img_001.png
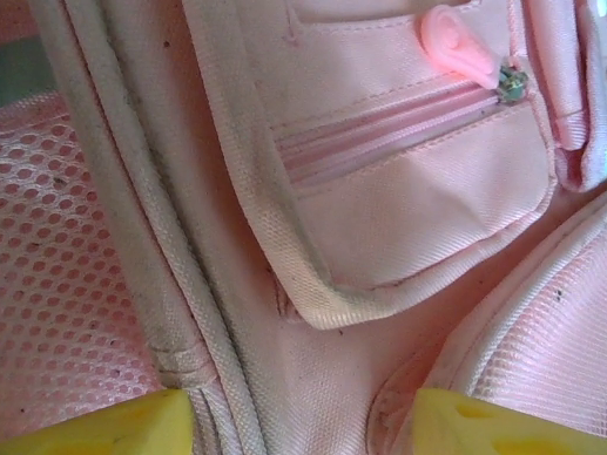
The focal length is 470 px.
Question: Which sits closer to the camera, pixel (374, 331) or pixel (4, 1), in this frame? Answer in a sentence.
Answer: The closer one is pixel (4, 1).

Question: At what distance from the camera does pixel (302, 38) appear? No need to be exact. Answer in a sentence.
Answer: Pixel (302, 38) sits about 101 mm away.

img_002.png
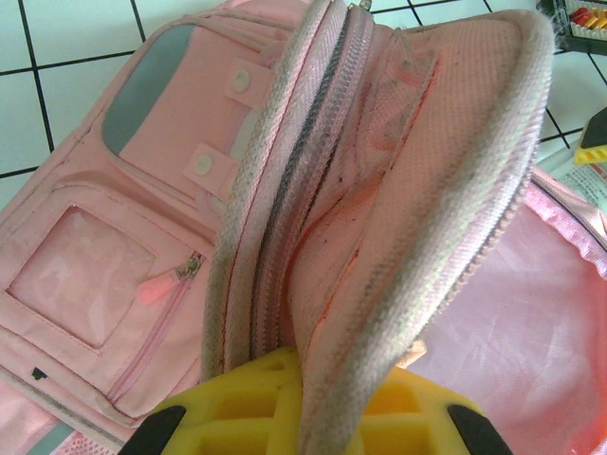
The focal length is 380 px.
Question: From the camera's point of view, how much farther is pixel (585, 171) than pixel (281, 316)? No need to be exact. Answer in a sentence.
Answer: It's 310 mm deeper.

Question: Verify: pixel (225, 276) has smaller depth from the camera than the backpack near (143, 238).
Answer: Yes

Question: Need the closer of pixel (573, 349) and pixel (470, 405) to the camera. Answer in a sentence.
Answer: It's pixel (470, 405).

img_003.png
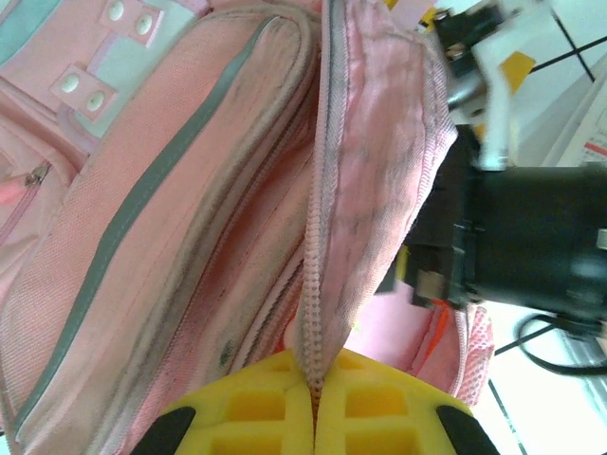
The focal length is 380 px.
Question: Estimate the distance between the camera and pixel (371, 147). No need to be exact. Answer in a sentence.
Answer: I'd say 89 mm.

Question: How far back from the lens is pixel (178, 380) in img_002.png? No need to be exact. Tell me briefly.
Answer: 225 mm.

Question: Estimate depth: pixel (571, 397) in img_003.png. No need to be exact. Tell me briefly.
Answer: 289 mm or so.

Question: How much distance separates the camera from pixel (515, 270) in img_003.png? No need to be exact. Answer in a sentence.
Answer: The camera is 132 mm from pixel (515, 270) in img_003.png.

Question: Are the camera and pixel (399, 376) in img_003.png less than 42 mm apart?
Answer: No

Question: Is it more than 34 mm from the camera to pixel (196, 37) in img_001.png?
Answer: Yes

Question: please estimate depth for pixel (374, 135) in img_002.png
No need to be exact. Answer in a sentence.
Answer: I'd say 84 mm.

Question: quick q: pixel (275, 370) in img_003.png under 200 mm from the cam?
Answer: Yes

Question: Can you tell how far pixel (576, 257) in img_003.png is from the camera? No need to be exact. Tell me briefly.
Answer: About 121 mm from the camera.

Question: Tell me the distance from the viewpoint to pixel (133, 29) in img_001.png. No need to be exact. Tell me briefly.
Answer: Depth: 81 mm.

